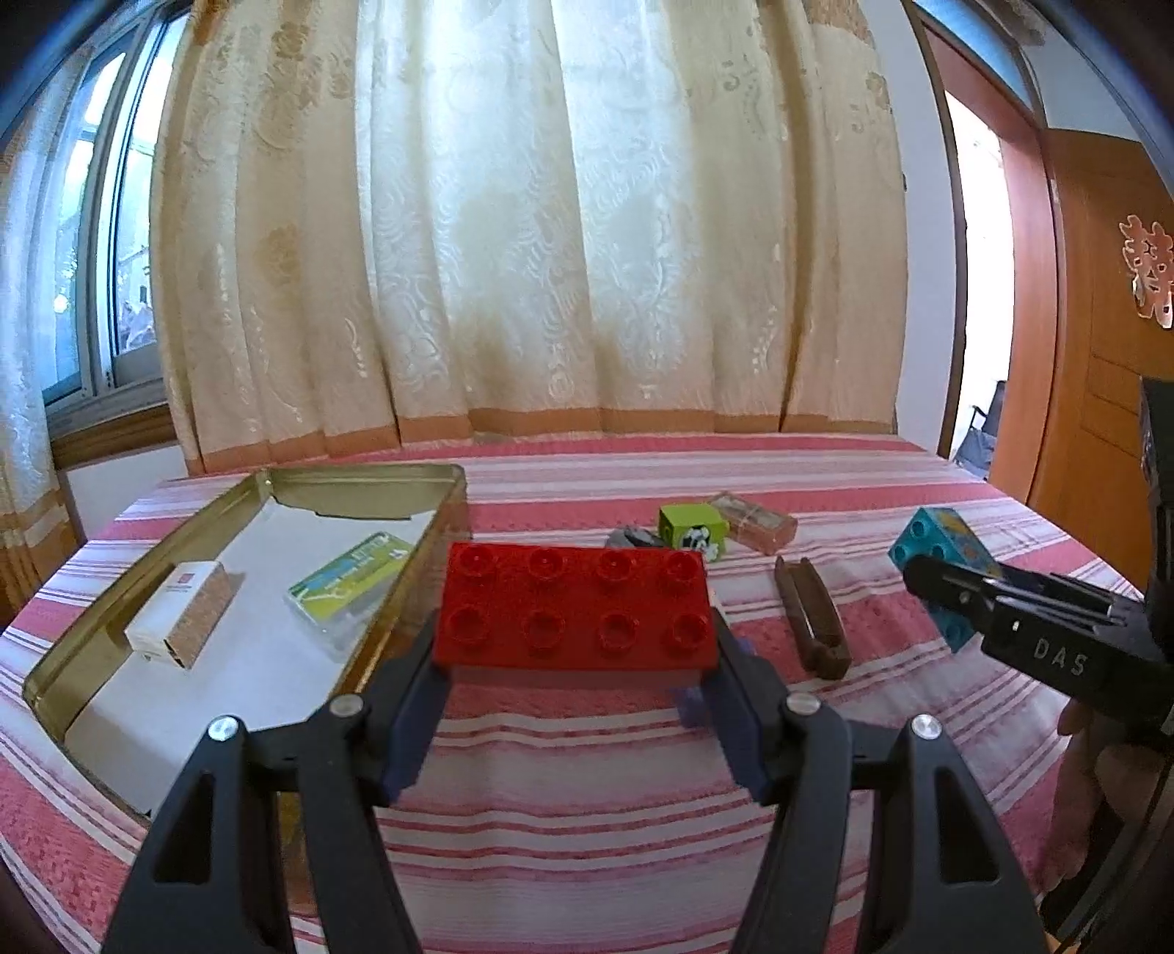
Spin the picture a full turn in its own plane. Which side of the red brick near column 577, row 610 is the green card pack near column 353, row 588 on then, right or left?
(a) left (b) right
Answer:
(a) left
Using only one horizontal arrow key, which one, left or right, walks a crosshair from the red brick near column 577, row 610 onto the green card pack near column 353, row 588?
(a) right (b) left
Answer:
(b) left
Suppose a leash fixed at the camera lets a toy go as far as the green card pack near column 353, row 588 at most. Could the toy get to the red brick near column 577, row 610?
(a) no (b) yes
Answer:
(b) yes
